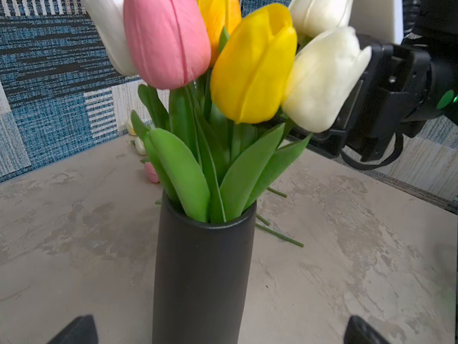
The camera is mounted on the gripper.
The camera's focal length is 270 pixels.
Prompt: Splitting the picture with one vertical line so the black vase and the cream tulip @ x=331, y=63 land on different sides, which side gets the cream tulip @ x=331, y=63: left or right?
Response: Right

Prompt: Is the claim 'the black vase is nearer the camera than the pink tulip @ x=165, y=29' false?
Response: Yes

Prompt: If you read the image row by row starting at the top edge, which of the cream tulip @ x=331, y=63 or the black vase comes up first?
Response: The cream tulip

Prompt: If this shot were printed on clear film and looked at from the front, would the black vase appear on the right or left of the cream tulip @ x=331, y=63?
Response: Left

